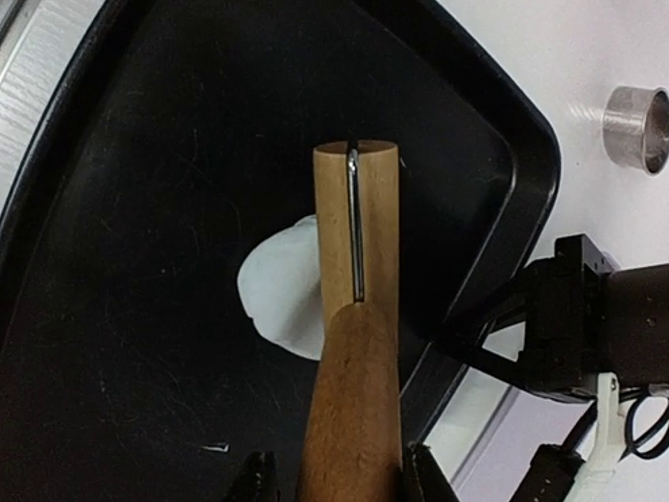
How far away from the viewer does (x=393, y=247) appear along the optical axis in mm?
155

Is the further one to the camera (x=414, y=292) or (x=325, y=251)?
(x=414, y=292)

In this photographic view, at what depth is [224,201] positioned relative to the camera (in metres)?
0.183

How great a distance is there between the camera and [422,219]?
238 mm

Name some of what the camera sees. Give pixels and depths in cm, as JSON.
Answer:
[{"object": "wooden pin", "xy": [355, 317], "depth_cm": 14.0}, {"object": "white dough", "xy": [275, 292], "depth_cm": 19.5}]

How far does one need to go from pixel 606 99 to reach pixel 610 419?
25.0 cm

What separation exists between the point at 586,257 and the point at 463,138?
9.4cm

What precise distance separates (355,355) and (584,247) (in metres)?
0.120

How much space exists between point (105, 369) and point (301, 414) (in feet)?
0.351

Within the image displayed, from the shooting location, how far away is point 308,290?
0.197 m

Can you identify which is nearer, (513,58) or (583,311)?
(583,311)

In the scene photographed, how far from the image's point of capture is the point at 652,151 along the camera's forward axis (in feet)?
1.036

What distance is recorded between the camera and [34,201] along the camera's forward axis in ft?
0.473

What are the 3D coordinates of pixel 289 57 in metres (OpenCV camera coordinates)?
(-0.019, -0.079, 0.177)

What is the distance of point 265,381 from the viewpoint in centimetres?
22.0

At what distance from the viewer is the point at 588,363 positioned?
0.166 metres

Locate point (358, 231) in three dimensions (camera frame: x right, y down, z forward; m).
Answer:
(0.008, -0.006, 0.149)

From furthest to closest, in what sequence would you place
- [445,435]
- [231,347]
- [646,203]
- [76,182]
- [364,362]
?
1. [646,203]
2. [445,435]
3. [231,347]
4. [76,182]
5. [364,362]
